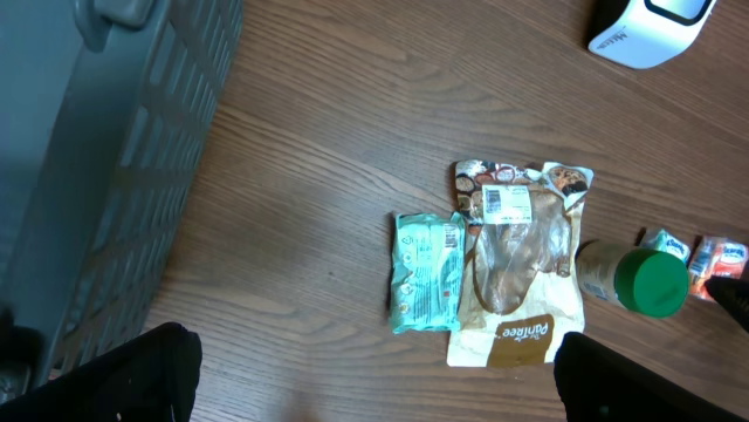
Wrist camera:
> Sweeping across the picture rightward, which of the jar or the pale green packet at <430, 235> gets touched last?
the jar
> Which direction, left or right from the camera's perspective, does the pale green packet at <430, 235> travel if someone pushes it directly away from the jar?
left
